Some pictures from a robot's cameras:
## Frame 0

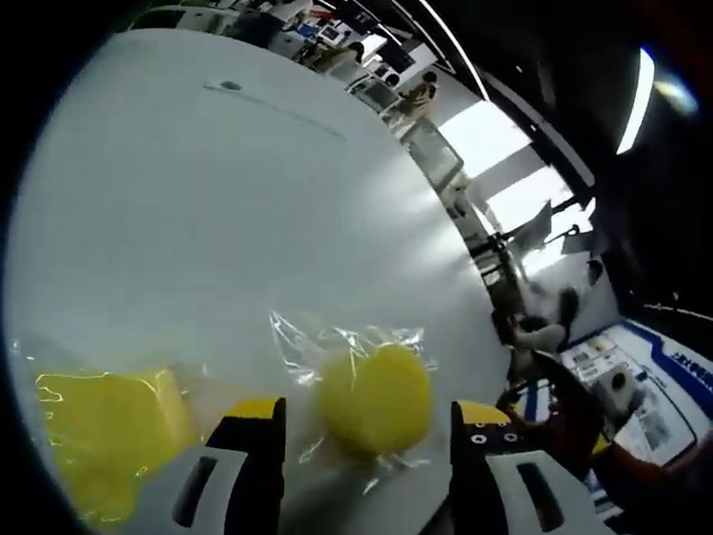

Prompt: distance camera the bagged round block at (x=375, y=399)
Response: approx. 13.0 cm

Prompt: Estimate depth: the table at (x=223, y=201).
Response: approx. 14.6 cm

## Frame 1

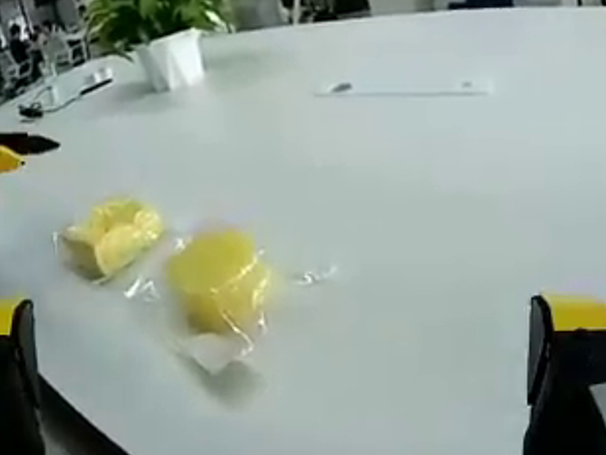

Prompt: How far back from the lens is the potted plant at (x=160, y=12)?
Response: approx. 77.3 cm

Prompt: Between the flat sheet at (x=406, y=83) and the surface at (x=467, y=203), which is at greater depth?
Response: the flat sheet at (x=406, y=83)

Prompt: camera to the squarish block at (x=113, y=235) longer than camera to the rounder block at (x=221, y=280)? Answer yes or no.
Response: yes

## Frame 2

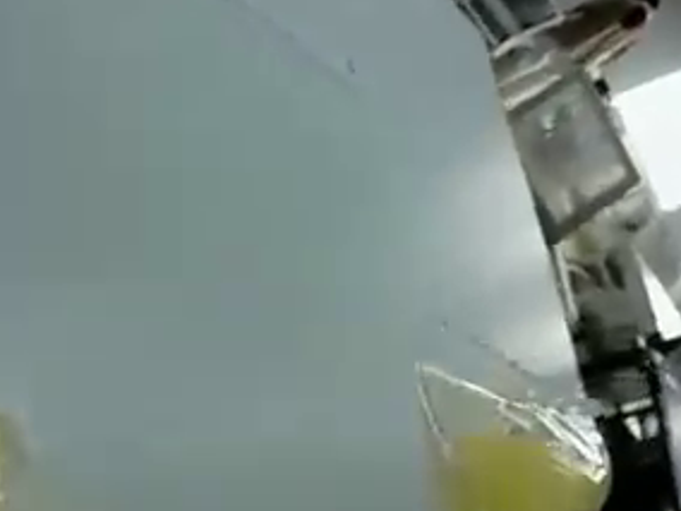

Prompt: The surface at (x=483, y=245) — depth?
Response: approx. 57.7 cm

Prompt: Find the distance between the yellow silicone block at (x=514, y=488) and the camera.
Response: approx. 10.1 cm

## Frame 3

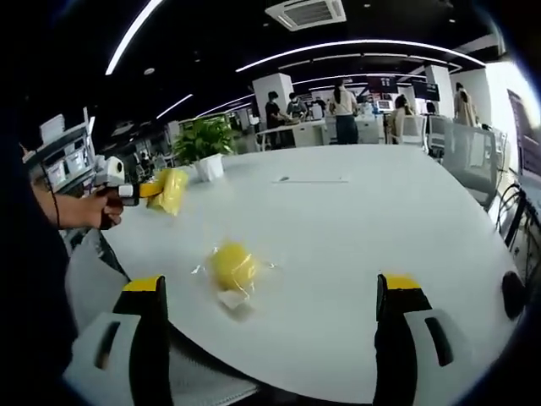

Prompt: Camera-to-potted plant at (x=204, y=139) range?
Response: approx. 82.5 cm

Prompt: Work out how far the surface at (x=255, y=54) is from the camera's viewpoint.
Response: approx. 307.8 cm

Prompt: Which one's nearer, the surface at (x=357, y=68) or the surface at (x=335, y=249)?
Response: the surface at (x=335, y=249)

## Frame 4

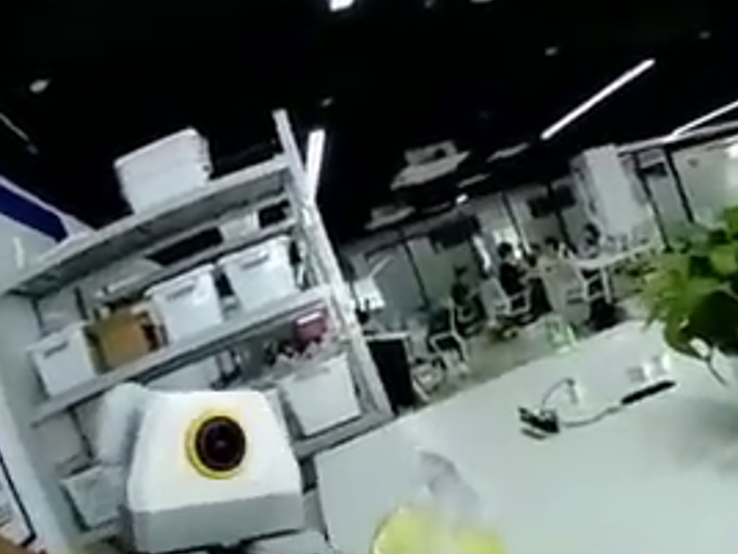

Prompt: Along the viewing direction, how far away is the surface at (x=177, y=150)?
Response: approx. 254.1 cm

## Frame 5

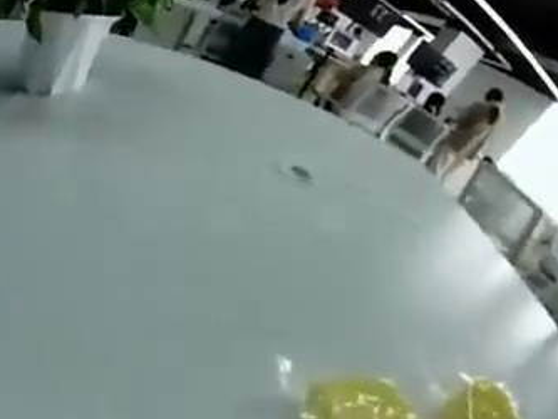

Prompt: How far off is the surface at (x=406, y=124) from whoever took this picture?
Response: approx. 278.1 cm

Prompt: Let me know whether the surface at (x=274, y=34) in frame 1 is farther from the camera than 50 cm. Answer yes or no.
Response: yes

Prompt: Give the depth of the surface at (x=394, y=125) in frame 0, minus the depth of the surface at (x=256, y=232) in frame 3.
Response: 195.7 cm

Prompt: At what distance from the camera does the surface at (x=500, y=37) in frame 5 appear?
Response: approx. 391.7 cm

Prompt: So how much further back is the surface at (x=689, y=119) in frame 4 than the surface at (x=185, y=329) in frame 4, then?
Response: approx. 257.2 cm

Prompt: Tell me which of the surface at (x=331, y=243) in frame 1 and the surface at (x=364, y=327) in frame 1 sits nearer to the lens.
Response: the surface at (x=364, y=327) in frame 1

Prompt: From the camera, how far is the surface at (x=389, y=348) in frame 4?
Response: approx. 287.2 cm

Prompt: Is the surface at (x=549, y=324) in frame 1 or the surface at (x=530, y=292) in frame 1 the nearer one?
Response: the surface at (x=549, y=324) in frame 1

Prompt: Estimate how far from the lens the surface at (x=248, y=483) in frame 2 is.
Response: approx. 24.4 cm

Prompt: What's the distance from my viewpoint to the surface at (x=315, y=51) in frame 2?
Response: approx. 44.9 cm

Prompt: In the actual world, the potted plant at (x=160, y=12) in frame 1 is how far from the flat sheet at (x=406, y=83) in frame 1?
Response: approx. 55.0 cm

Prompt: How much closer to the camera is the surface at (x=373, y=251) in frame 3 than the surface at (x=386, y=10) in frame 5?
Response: 249.6 cm

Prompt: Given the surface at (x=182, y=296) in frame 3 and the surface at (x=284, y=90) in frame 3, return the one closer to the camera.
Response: the surface at (x=182, y=296) in frame 3

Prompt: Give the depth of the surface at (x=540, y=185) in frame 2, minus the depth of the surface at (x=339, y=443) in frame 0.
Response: 119.4 cm

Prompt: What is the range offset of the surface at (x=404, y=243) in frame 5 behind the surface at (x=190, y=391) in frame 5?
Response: approx. 33.1 cm

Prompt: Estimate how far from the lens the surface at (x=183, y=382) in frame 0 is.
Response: approx. 8.6 cm

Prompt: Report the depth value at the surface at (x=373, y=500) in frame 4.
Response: approx. 109.5 cm

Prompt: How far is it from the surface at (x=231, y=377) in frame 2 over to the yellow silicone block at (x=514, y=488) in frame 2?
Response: approx. 19.2 cm

